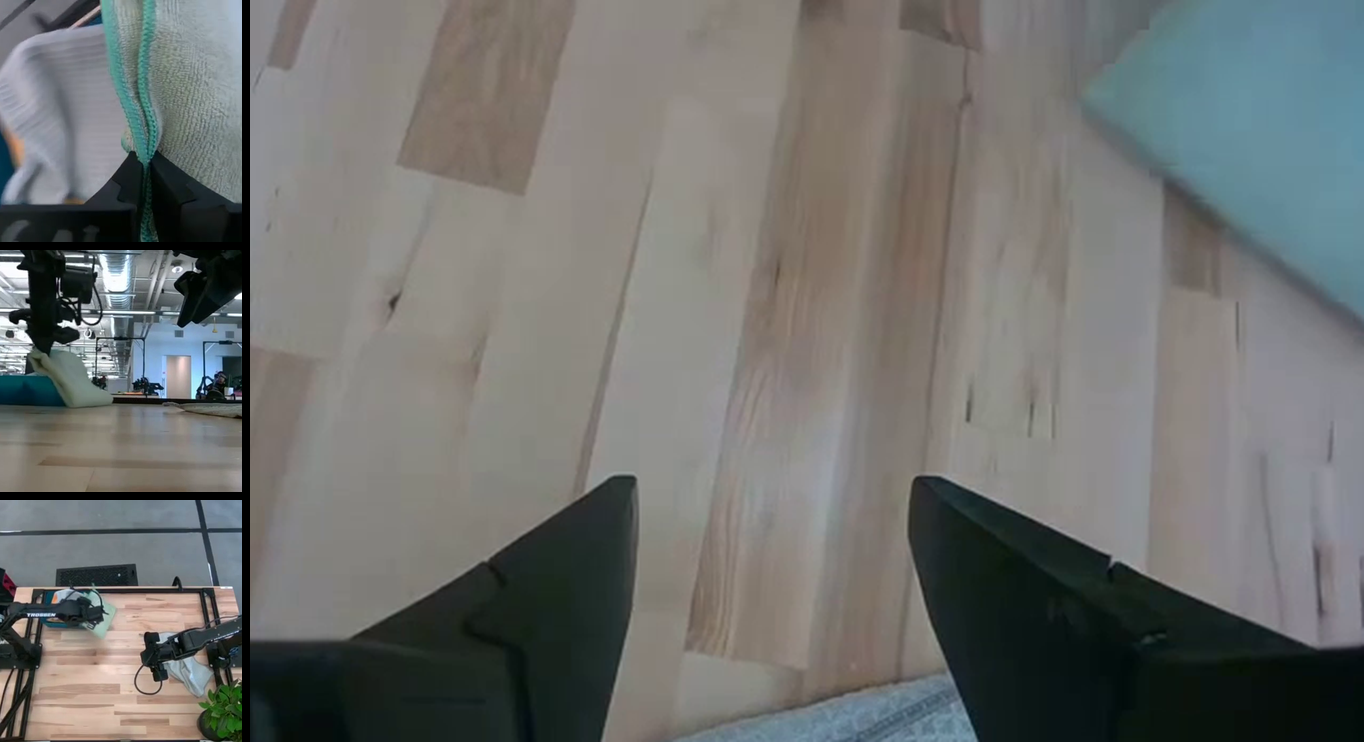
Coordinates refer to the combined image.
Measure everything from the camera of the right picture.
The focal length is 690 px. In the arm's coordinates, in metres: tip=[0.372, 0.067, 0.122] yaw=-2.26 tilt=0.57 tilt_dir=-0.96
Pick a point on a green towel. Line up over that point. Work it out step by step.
Green towel: at (1274, 135)
Going straight down, the gripper lands at: (675, 508)
Gap right in the picture ~ 0.234 m
Gap up in the picture ~ 0.147 m
Picture right, in the arm's axes = (cos(yaw), sin(yaw)) = (cos(-2.26), sin(-2.26)) = (-0.636, -0.772)
Picture up, in the arm's axes = (-sin(yaw), cos(yaw)) = (0.772, -0.636)
Move = gap right * picture right + gap up * picture up = 0.234 * (-0.636, -0.772) + 0.147 * (0.772, -0.636) = (-0.035, -0.274) m
New position = tip + move = (0.372, 0.067) + (-0.035, -0.274) = (0.337, -0.207) m
Distance to move = sqrt((-0.035)**2 + (-0.274)**2) = 0.276 m
Already lined up (within 0.02 m)? 0.276 >= 0.02, so no
